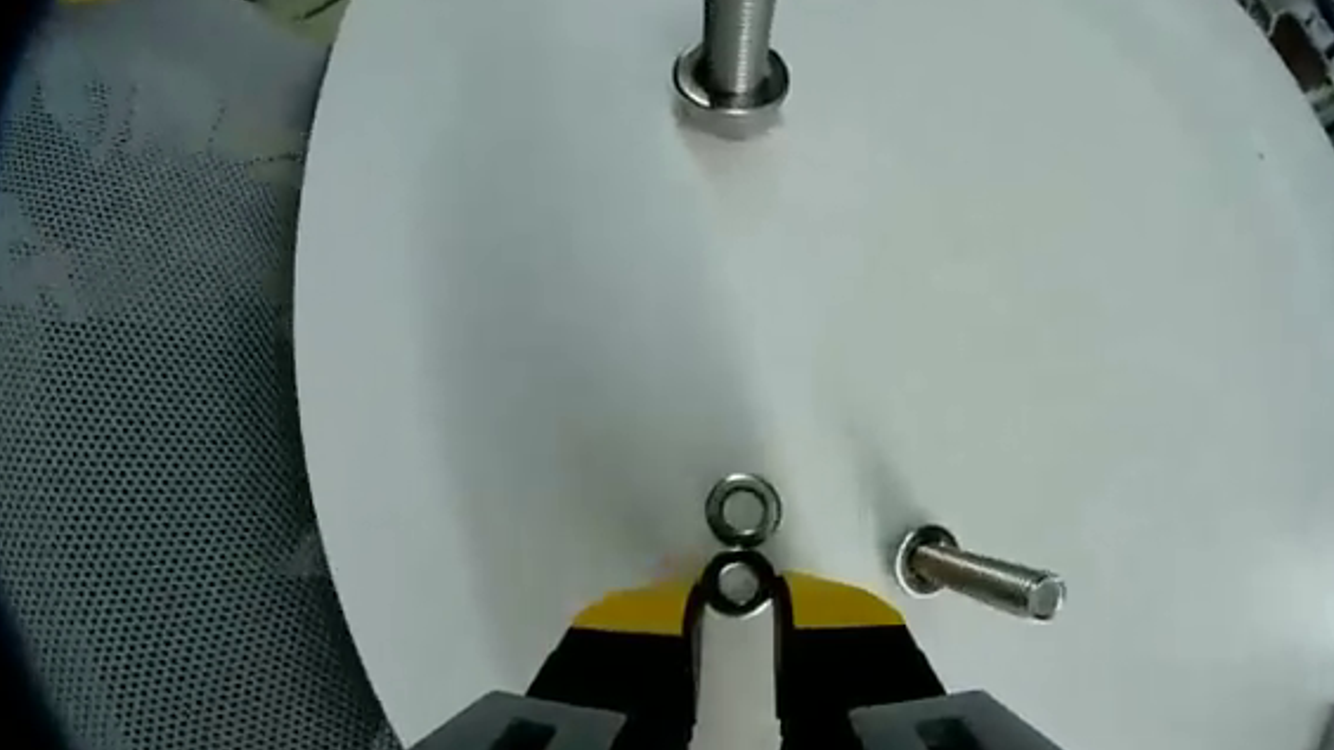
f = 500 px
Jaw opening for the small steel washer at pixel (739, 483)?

Roughly 2.0 cm

